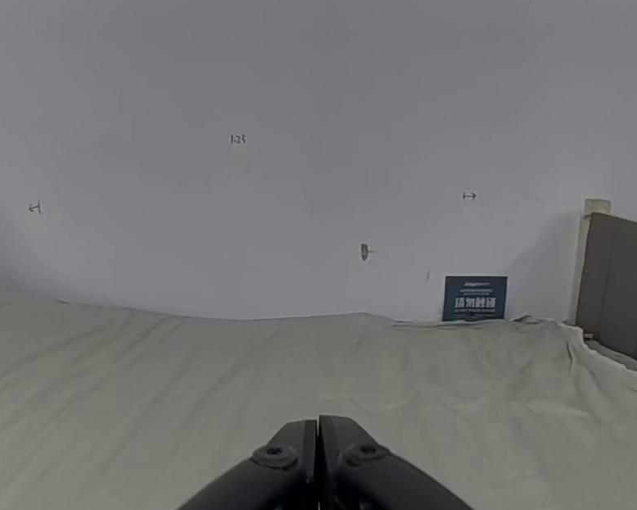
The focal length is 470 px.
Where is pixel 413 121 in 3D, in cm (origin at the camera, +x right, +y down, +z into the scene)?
(24.1, -33.7, 113.5)

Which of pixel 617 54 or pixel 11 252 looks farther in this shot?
pixel 11 252

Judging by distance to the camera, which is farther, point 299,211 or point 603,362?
point 299,211

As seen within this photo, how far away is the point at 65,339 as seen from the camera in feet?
3.107

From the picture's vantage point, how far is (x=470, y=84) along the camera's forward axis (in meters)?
1.106

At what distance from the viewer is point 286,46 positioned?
1108 mm

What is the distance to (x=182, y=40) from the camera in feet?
3.658

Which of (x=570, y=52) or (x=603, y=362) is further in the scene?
(x=570, y=52)

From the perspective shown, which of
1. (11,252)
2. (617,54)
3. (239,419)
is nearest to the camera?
(239,419)

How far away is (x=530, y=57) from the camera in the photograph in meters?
1.079

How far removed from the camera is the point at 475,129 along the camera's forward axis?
1130 mm

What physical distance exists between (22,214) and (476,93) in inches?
53.47

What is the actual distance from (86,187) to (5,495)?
94.0 centimetres

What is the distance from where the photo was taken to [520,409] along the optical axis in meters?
0.717

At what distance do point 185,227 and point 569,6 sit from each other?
1226 millimetres

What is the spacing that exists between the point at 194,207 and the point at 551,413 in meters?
0.967

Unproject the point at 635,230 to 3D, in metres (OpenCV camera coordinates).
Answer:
(0.683, -0.041, 0.852)

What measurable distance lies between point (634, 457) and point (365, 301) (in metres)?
0.792

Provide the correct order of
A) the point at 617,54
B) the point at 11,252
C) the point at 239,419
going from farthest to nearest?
the point at 11,252 → the point at 617,54 → the point at 239,419

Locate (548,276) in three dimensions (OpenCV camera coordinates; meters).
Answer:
(0.640, 0.068, 1.200)

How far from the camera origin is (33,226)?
4.081 ft

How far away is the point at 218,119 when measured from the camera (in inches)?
45.50

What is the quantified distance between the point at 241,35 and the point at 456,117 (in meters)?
0.597
